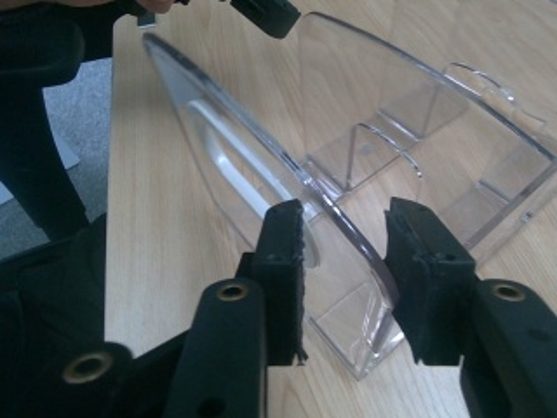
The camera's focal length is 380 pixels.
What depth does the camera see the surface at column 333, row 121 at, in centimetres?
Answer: 31.5
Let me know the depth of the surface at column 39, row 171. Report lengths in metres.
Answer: 0.453
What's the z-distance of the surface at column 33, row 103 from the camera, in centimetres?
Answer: 39.0
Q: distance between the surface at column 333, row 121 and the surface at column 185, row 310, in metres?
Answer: 0.187
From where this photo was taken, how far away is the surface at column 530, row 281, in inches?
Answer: 8.5
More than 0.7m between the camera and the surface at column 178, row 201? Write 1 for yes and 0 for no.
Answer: 0
